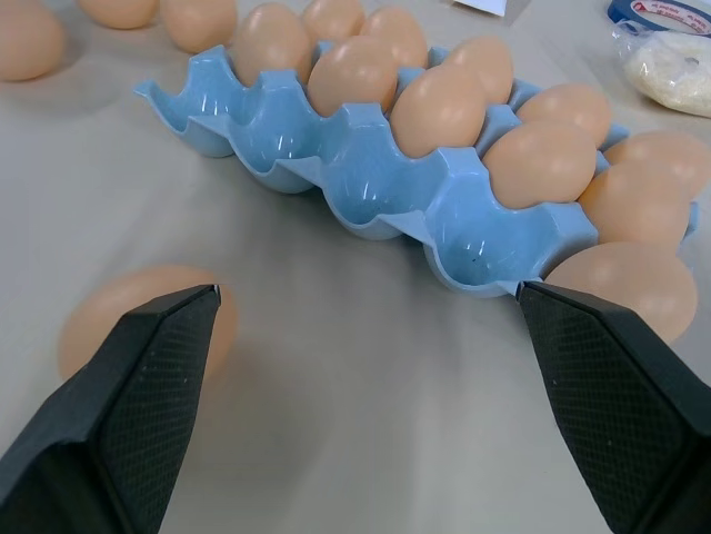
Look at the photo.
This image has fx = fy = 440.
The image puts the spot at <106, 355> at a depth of 6.6 cm.
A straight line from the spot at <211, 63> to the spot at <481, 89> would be 13.4 cm long.
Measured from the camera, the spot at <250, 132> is 20.7 cm away.
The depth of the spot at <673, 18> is 45.0 cm.
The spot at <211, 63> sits 22.1 cm from the camera.
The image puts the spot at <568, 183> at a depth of 18.2 cm.
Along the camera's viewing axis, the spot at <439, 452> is 13.6 cm out.
